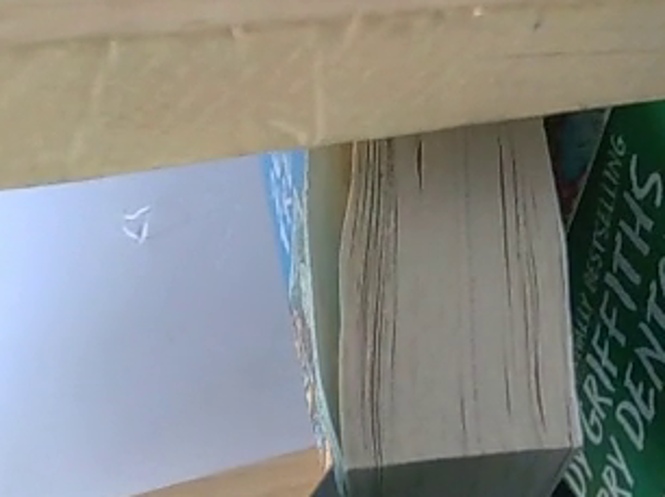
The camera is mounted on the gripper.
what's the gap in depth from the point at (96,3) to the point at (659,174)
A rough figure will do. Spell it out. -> Four centimetres
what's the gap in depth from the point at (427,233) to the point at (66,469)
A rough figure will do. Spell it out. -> Forty-five centimetres
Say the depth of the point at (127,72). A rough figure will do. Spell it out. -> Eight centimetres
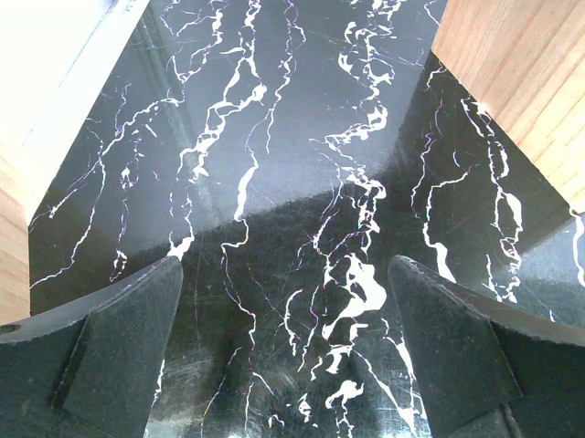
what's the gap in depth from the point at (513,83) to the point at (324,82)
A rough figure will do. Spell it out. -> Five centimetres
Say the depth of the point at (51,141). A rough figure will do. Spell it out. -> Twenty-nine centimetres
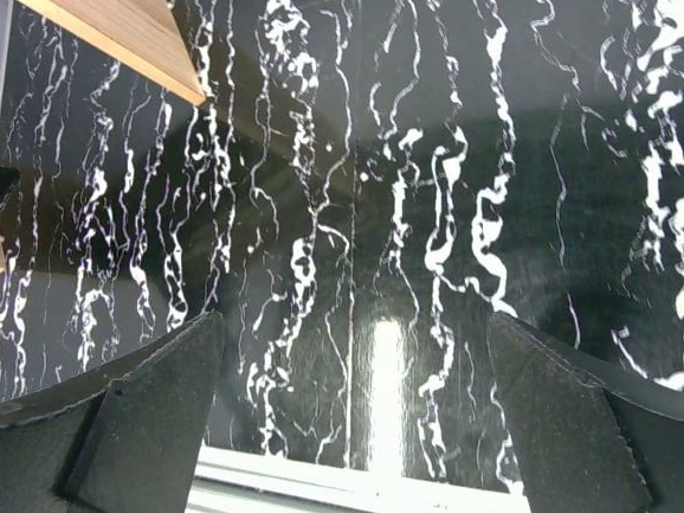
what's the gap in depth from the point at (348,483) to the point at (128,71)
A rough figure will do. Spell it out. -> Twenty centimetres
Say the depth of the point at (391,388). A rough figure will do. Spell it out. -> Thirty-eight centimetres
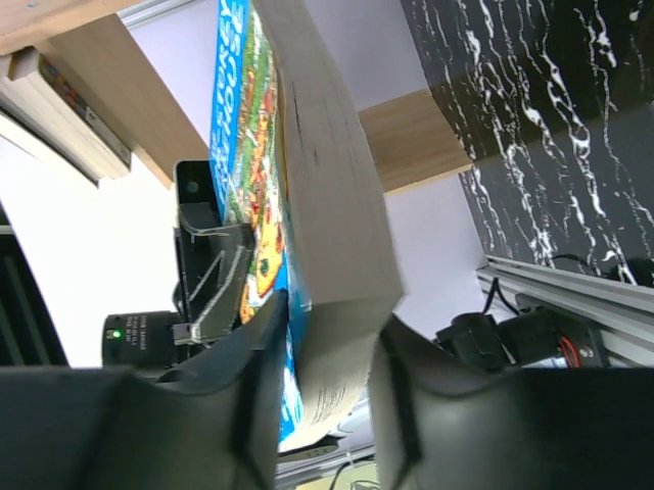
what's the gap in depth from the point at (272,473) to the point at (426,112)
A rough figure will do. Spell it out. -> Sixty-one centimetres
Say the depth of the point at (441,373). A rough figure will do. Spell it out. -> Eight centimetres
